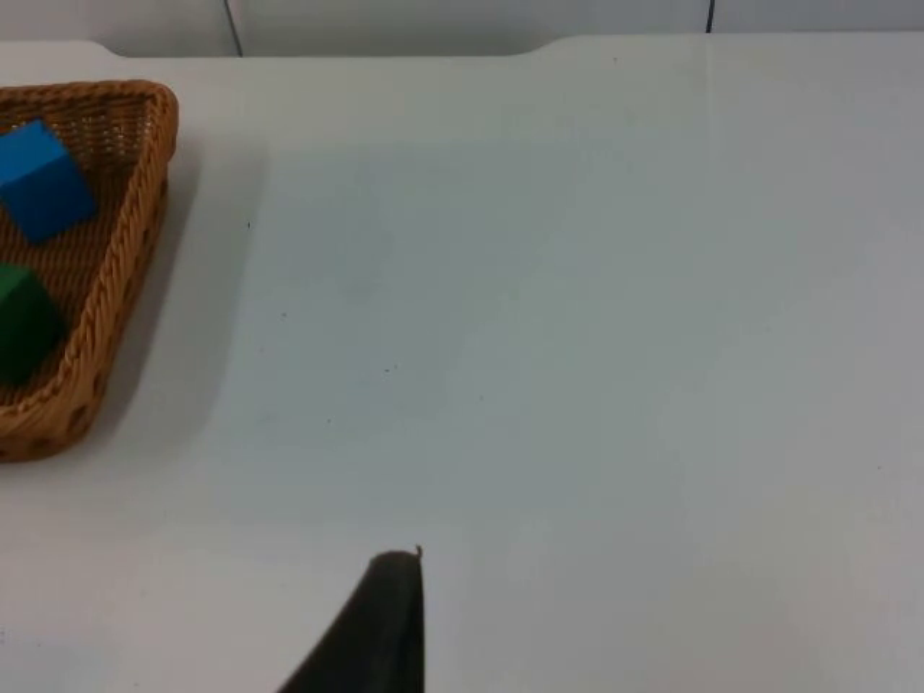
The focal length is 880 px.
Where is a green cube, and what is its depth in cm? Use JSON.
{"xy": [31, 318], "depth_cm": 50.5}
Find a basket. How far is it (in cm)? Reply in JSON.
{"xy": [117, 126], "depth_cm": 61.5}
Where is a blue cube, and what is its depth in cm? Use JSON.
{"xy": [46, 195], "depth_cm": 57.1}
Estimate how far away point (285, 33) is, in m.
0.755
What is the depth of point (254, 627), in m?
0.416
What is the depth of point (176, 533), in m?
0.453
